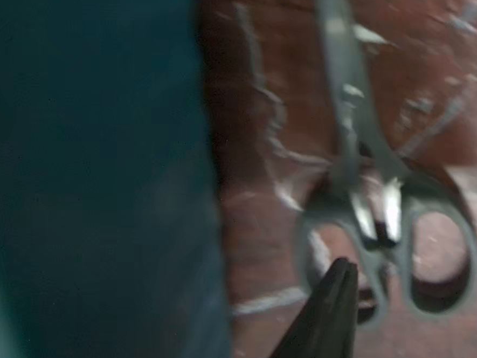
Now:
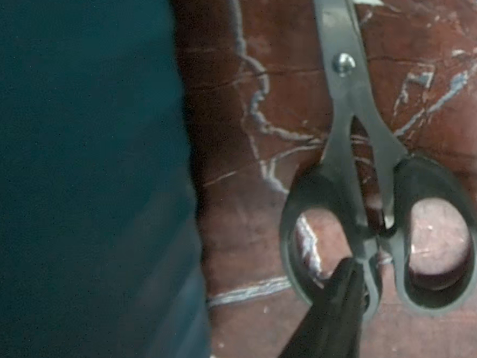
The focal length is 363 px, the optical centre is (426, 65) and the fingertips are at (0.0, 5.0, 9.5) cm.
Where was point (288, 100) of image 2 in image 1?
[300, 127]
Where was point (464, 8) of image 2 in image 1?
[456, 42]
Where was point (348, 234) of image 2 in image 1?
[356, 246]
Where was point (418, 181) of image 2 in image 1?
[419, 196]
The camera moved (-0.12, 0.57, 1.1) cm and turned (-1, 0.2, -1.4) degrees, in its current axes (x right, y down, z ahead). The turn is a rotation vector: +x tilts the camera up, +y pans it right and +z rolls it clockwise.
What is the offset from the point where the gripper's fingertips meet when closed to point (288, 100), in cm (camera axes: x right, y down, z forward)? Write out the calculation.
In image 1: (300, 127)
Lens distortion: small, but non-square pixels can throw off triangulation
Depth ≈ 9.7 cm
Right of the camera = (x − centre x) × depth ÷ focal length = (288 − 426) × 9.7 ÷ 363 = -3.7 cm
Down from the camera = (y − centre y) × depth ÷ focal length = (100 − 65) × 9.7 ÷ 363 = 0.9 cm
From the fingertips = (right, down, depth) − fingertips = (-3.7, 0.9, 9.7) − (0.0, 5.0, 9.5) = (-3.7, -4.1, 0.2) cm
Between the fingers? no
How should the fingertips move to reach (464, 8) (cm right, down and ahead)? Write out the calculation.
In image 1: (456, 42)
Lens distortion: small
With the camera's turn undone = (456, 42) rotated by (1, -0.2, 1.4) degrees = (455, 36)
Shift in y = 36 − 8 = 28 px
Pixels from centre = 36 − 65 = -29 px
Depth = (focal length × move down − pixels from centre × move ahead) ÷ shift = (363 × 0.57 − (-29) × 1.1) ÷ 28 = (206.91 − (-31.9)) ÷ 28 = 238.81 ÷ 28 = 8.5 cm
Right of the camera = (x − centre x) × depth ÷ focal length = (464 − 426) × 8.5 ÷ 363 = 0.9 cm
Down from the camera = (y − centre y) × depth ÷ focal length = (8 − 65) × 8.5 ÷ 363 = -1.3 cm
From the fingertips = (right, down, depth) − fingertips = (0.9, -1.3, 8.5) − (0.0, 5.0, 9.5) = (0.9, -6.3, -1.0) cm
Between the fingers? no
